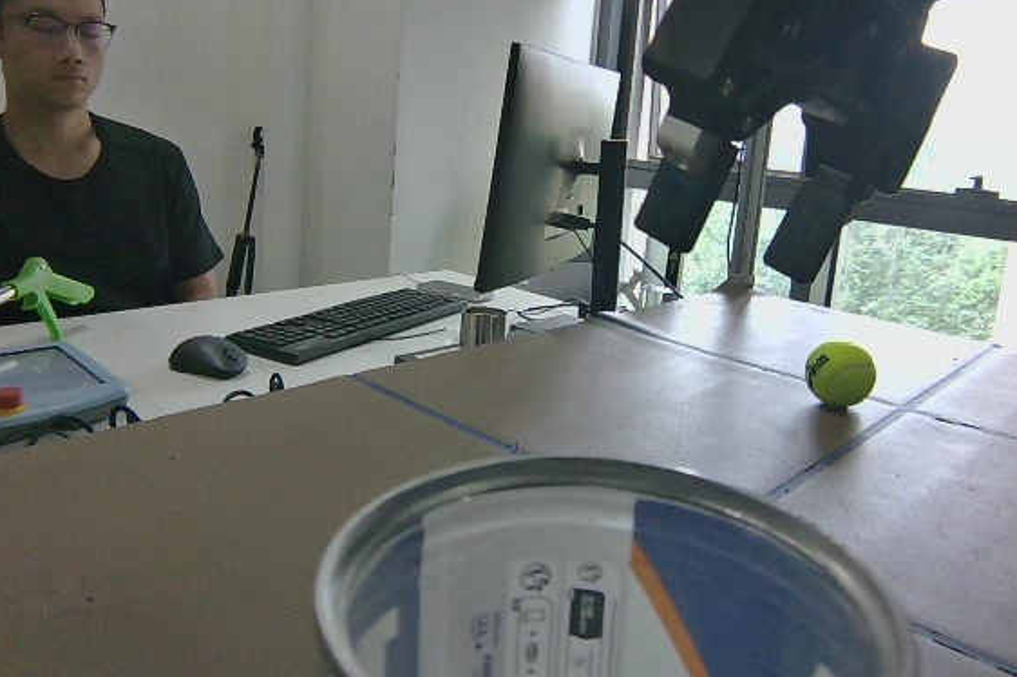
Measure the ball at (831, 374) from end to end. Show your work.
Real size: about 6.4 cm
Edge pixels: (806, 374), (874, 374)
Size in the image = 874 - 806 = 68 px
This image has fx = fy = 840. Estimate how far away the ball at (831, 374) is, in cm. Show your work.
Distance = focal length * real size / size in the image = 840 * 6.4 / 68 = 79.1 cm
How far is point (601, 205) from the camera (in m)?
1.289
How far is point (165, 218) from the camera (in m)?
1.554
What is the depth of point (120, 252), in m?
1.481
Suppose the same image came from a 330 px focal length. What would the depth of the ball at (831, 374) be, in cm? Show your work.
Distance = focal length * real size / size in the image = 330 * 6.4 / 68 = 31.1 cm
